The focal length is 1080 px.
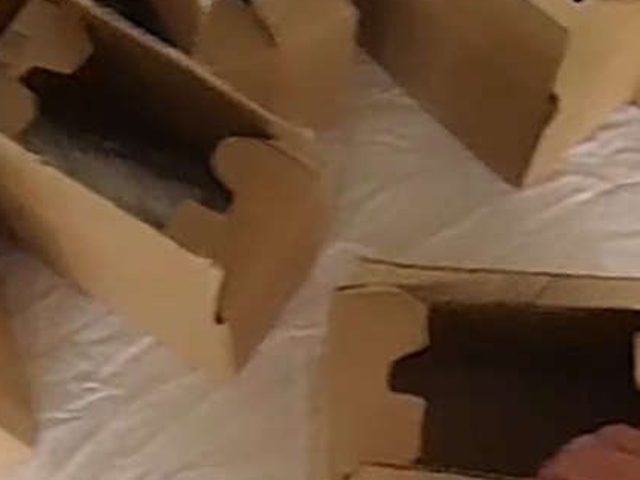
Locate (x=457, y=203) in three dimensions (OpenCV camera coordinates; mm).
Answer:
(80, -22, 640)

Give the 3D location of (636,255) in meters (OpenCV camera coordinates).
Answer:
(0.180, 0.008, 0.637)

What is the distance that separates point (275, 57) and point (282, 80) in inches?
0.48

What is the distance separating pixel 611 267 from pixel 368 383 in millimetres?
227

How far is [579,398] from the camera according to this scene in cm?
49.8

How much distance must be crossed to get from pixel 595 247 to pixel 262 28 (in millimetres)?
236

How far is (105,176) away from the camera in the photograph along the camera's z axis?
556 millimetres

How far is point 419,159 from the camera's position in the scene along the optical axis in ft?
2.136

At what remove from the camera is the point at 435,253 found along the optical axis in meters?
0.641

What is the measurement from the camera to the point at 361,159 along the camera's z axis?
64.6 cm

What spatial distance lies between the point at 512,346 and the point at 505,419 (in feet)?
0.112

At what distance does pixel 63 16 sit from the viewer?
538 millimetres

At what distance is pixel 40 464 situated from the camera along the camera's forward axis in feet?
1.890

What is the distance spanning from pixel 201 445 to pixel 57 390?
0.088 meters

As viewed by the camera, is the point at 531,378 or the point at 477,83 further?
the point at 477,83

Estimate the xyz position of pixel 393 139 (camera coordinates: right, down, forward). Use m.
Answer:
(0.044, -0.061, 0.658)

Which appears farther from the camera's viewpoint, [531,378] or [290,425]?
[290,425]

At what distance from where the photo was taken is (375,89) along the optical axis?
66.5 centimetres

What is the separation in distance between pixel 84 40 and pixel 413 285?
0.693ft

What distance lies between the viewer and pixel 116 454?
0.580m
